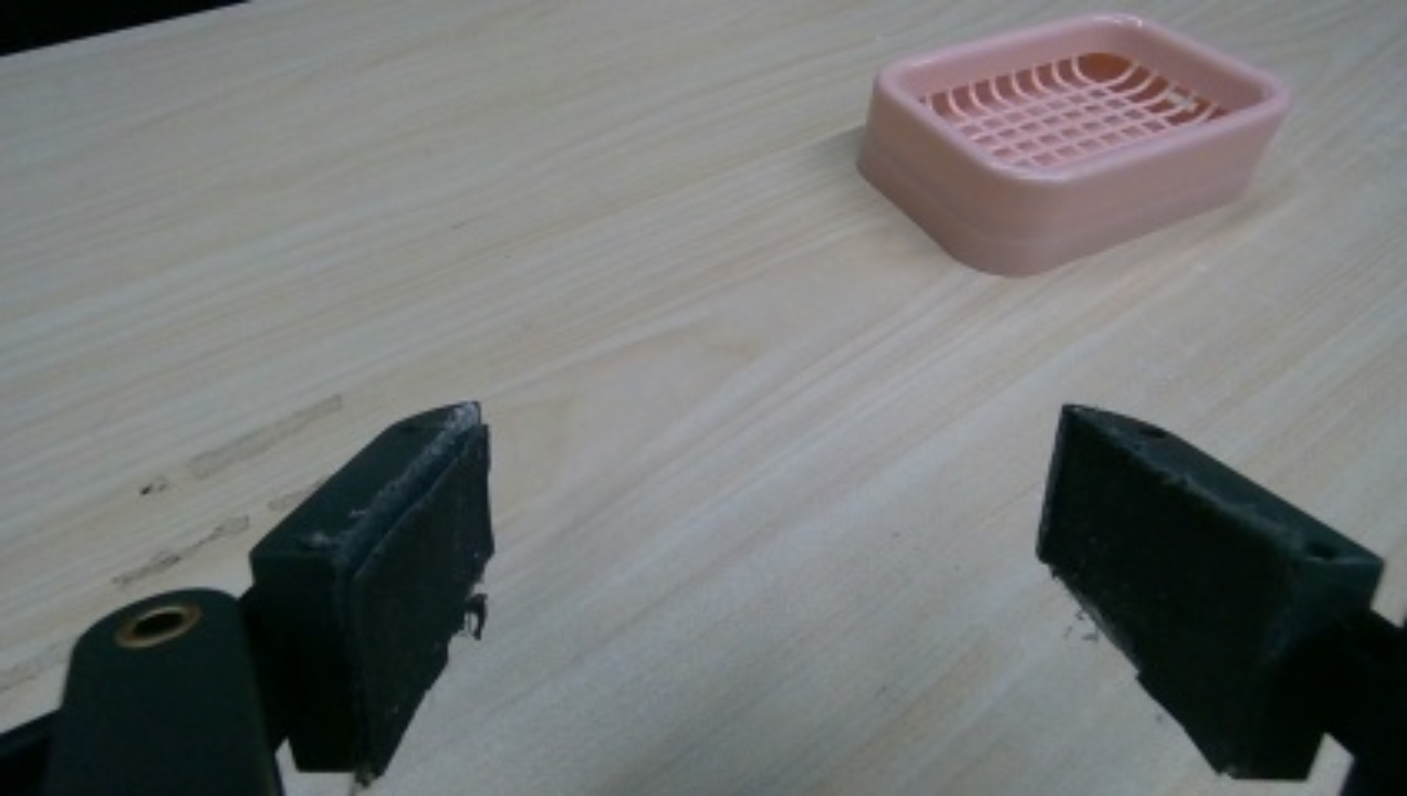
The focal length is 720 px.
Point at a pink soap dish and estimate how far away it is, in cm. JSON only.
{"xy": [1063, 134], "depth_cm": 25.6}
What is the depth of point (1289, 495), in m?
0.173
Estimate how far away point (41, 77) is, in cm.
31.6
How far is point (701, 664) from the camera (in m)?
0.149
